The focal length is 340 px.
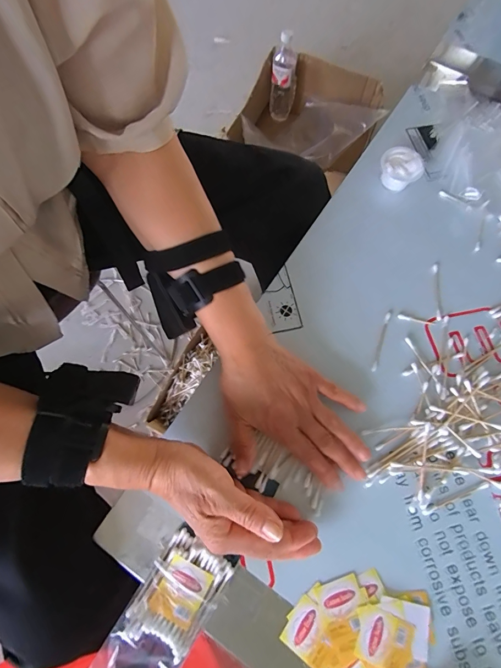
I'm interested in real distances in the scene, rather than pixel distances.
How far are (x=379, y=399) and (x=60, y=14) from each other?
1.252 ft

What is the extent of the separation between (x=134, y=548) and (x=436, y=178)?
562 mm

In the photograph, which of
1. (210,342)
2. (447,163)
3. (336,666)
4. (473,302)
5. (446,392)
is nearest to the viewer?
(336,666)

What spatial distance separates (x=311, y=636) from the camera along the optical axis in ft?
0.97

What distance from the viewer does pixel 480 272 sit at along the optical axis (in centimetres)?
41.6

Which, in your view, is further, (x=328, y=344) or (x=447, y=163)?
(x=447, y=163)

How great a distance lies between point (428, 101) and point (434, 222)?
0.21m

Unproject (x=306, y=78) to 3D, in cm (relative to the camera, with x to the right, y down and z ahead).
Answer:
(16.8, -77.0, 103.2)

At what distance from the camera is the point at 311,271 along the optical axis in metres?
0.43

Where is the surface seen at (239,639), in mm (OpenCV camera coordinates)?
(-9, 260, 296)

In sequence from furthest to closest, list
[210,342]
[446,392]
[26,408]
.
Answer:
[210,342] > [446,392] > [26,408]

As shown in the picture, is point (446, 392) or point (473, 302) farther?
point (473, 302)

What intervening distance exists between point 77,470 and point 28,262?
0.17 meters

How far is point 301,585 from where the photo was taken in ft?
1.01

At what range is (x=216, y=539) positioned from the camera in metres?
0.26

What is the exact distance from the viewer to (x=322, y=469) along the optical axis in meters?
0.33

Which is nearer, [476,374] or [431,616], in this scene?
[431,616]

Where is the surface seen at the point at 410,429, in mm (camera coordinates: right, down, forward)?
(162, 96, 348)

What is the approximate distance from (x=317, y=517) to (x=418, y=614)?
0.370 feet

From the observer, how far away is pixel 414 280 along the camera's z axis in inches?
16.29

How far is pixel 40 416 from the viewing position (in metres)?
0.26

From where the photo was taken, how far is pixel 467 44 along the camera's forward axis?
55.6cm

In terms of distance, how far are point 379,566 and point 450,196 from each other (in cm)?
44.2
